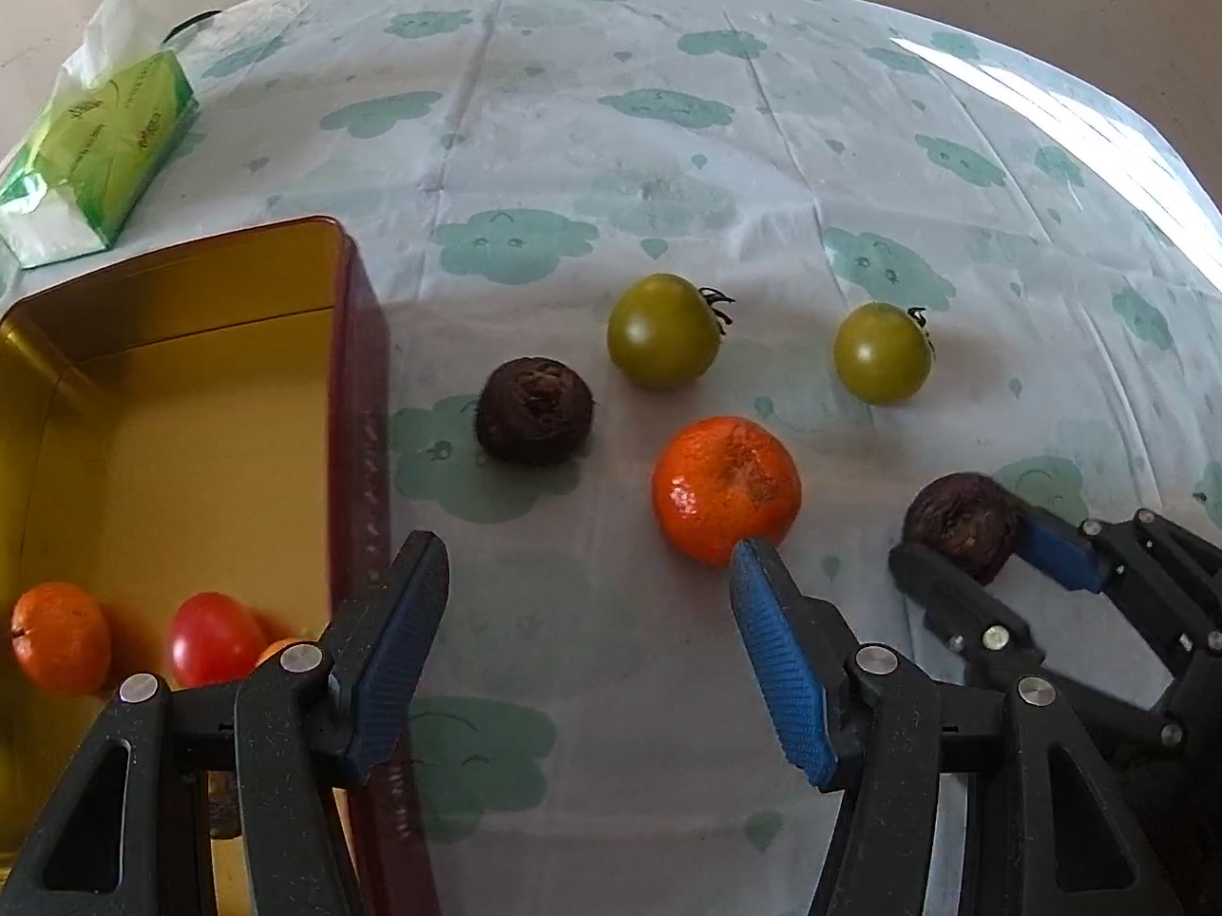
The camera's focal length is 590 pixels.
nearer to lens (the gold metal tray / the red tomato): The red tomato
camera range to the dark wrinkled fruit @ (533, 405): 17.3 cm
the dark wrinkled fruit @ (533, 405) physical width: 3.4 cm
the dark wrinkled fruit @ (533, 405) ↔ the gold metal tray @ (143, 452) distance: 15.6 cm
